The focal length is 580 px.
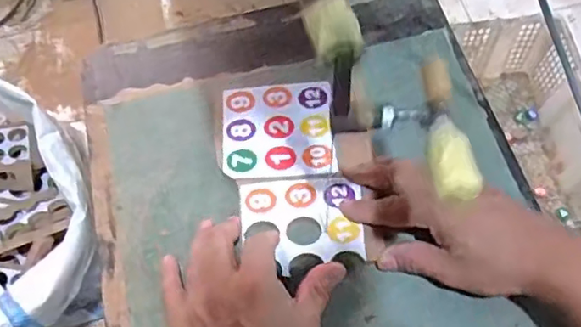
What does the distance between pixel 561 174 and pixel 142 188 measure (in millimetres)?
1005

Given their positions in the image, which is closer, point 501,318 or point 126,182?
point 501,318

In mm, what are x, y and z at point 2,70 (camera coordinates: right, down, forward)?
(-692, -223, 1391)

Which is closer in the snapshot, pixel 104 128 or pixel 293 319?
pixel 293 319

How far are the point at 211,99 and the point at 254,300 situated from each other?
217 millimetres

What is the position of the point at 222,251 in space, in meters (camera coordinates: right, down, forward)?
(-0.049, 0.064, 0.419)

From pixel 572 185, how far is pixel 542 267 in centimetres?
93.0

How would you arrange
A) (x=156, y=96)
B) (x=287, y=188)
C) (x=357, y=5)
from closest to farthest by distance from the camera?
(x=287, y=188), (x=156, y=96), (x=357, y=5)

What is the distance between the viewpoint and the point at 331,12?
0.263 metres

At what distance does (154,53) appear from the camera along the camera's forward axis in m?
0.582

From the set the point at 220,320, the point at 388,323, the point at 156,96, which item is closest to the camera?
the point at 220,320

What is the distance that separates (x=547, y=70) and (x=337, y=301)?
3.442ft

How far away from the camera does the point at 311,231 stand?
18.40 inches

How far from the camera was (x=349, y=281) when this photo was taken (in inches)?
18.13

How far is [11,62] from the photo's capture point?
140.6cm

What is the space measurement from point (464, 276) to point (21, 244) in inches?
25.96

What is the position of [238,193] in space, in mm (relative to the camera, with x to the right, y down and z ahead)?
(-44, 25, 486)

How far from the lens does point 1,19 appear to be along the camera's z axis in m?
1.460

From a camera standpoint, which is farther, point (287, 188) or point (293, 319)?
point (287, 188)

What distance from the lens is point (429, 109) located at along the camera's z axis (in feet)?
1.001

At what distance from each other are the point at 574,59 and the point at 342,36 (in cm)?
109.0

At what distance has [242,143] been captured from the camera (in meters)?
0.509

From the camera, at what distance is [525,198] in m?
0.489
